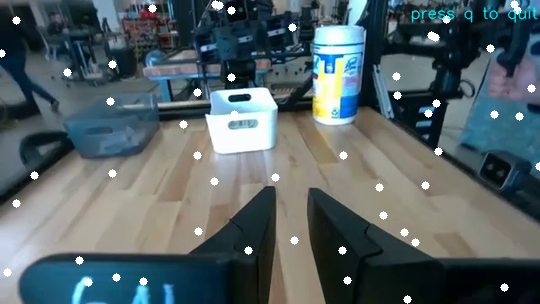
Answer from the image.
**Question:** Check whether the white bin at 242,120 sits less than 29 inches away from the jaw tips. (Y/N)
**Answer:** Y

